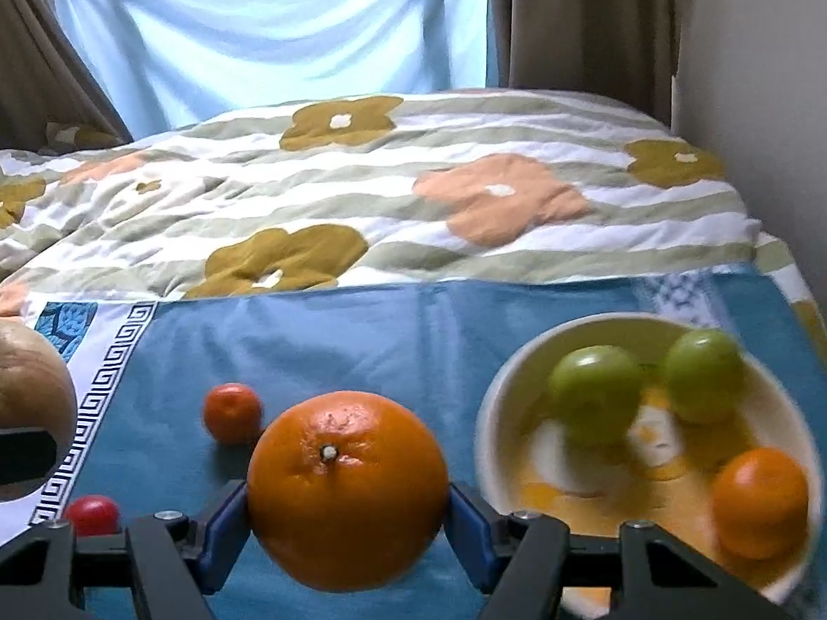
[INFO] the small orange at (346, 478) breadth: 5.0 cm
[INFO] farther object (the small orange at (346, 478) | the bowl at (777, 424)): The bowl
